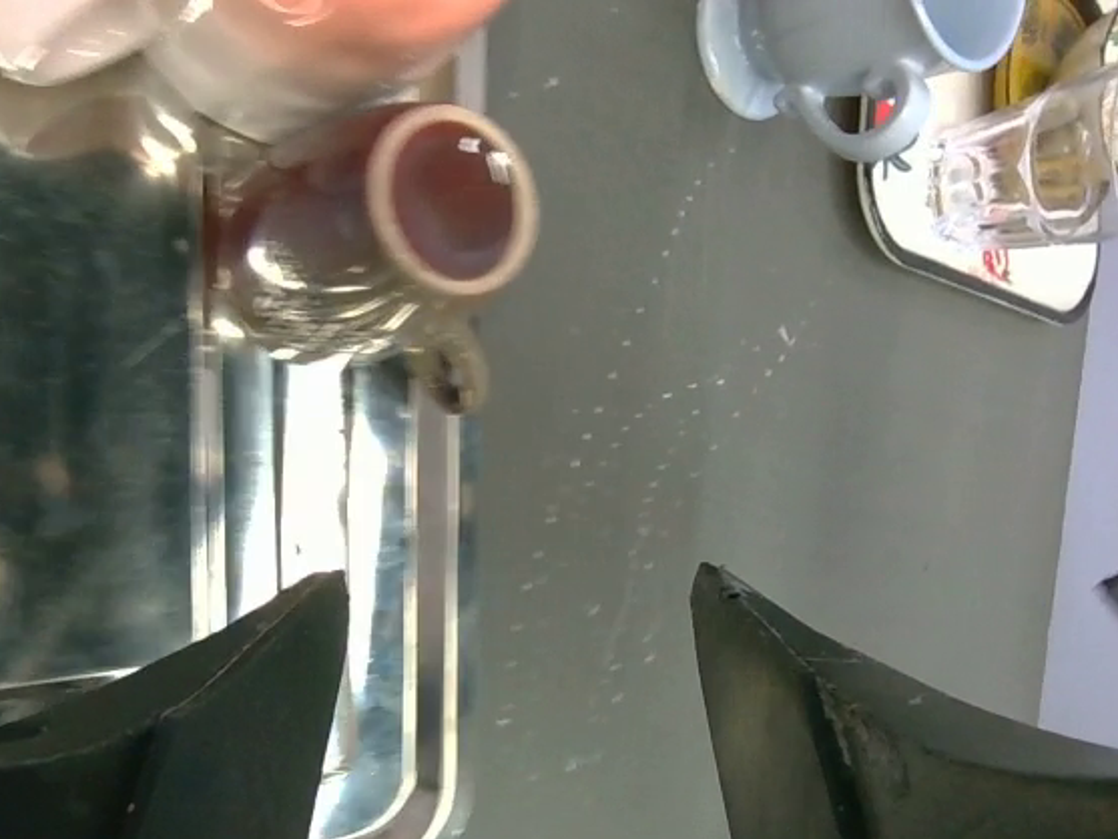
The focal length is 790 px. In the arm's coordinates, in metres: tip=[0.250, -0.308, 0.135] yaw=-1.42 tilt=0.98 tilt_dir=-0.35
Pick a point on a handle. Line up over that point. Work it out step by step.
Handle: at (894, 135)
Going straight down, the gripper lands at: (295, 527)
Gap right in the picture ≈ 0.188 m
Gap up in the picture ≈ 0.135 m
Picture right, in the arm's axes = (cos(yaw), sin(yaw)) = (cos(-1.42), sin(-1.42)) = (0.150, -0.989)
Picture up, in the arm's axes = (-sin(yaw), cos(yaw)) = (0.989, 0.150)
Move = gap right × picture right + gap up × picture up = 0.188 × (0.150, -0.989) + 0.135 × (0.989, 0.150) = (0.162, -0.166) m
New position = tip + move = (0.250, -0.308) + (0.162, -0.166) = (0.412, -0.474) m
Length of the move = √(0.162² + (-0.166)²) = 0.232 m
Lined up to begin with (within 0.02 m)? 0.232 ≥ 0.02, so no
